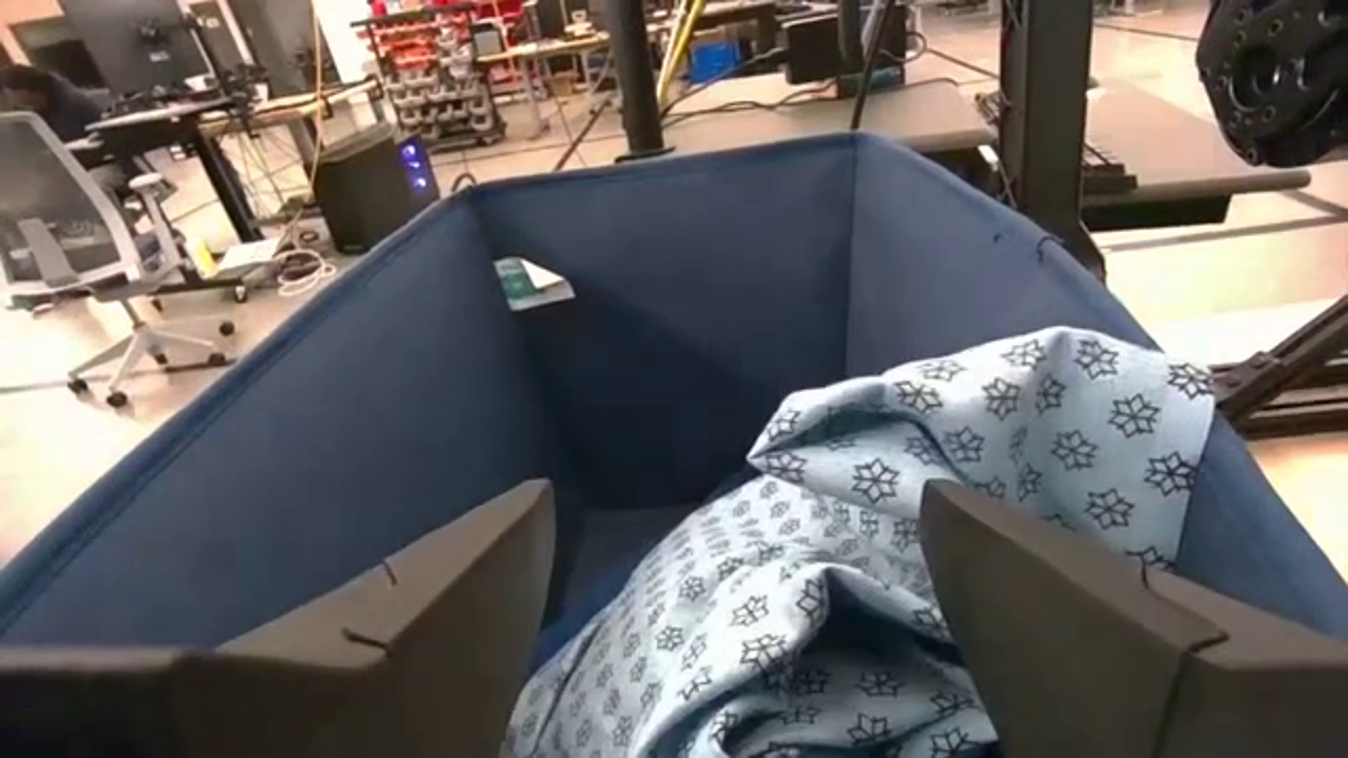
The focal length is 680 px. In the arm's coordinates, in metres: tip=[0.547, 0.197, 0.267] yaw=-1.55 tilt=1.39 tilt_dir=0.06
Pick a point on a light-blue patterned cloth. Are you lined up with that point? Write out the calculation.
Light-blue patterned cloth: at (969, 445)
Going straight down, the gripper lands at: (771, 663)
Error right in the image ≈ 0.049 m
Error up in the image ≈ 0.034 m
Image right, in the arm's axes = (cos(yaw), sin(yaw)) = (cos(-1.55), sin(-1.55)) = (0.021, -1.000)
Image up, in the arm's axes = (-sin(yaw), cos(yaw)) = (1.000, 0.021)
Move = error right · image right + error up · image up = 0.049 · (0.021, -1.000) + 0.034 · (1.000, 0.021) = (0.035, -0.048) m
Goal = tip + move = (0.547, 0.197) + (0.035, -0.048) = (0.582, 0.149) m
Distance to move = √(0.035² + (-0.048)²) = 0.059 m
Lined up (within 0.02 m)? 0.059 ≥ 0.02, so no
